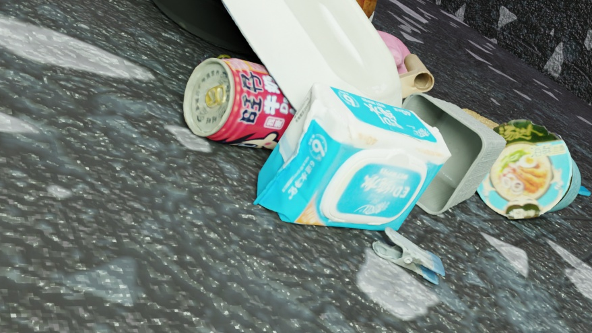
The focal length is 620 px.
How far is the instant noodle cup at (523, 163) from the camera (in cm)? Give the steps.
Opposite edges: (476, 189), (579, 188)
Actual size across the view ≈ 12.1 cm
Size in pixels = √((579 − 476)² + (189 − 188)²) = 103 px
Distance = focal length × actual size / size in pixels = 620 × 12.1 / 103 = 72.8 cm
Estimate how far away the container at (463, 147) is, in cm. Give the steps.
Opposite edges: (434, 97), (434, 214)
Actual size across the view ≈ 11.9 cm
Size in pixels = 214 − 97 = 117 px
Distance = focal length × actual size / size in pixels = 620 × 11.9 / 117 = 63.1 cm
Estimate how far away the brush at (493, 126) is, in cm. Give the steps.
Opposite edges: (467, 108), (589, 194)
Actual size across the view ≈ 22.5 cm
Size in pixels = √((589 − 467)² + (194 − 108)²) = 149 px
Distance = focal length × actual size / size in pixels = 620 × 22.5 / 149 = 93.6 cm
